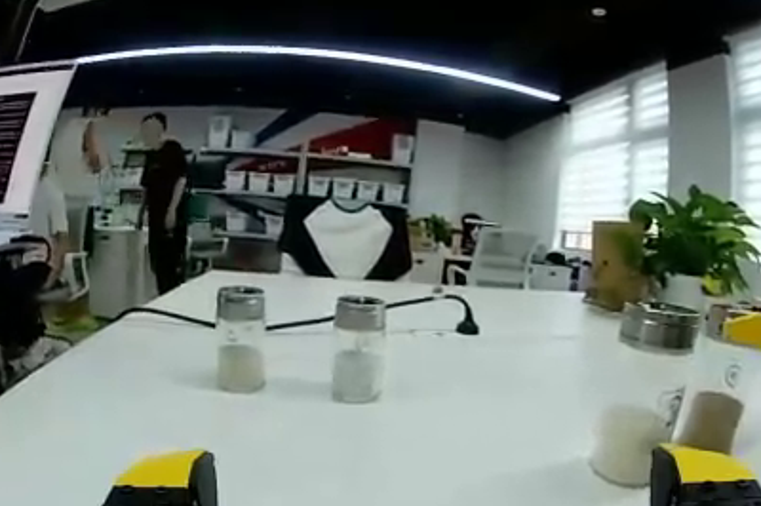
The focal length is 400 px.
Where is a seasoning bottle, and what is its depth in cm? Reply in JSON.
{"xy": [358, 364], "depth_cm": 32.5}
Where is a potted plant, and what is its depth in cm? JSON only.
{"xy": [693, 250], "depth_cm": 80.5}
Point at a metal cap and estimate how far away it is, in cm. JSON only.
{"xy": [655, 326], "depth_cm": 21.3}
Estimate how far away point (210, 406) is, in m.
0.271
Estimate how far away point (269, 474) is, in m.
0.205
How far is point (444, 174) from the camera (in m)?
5.044
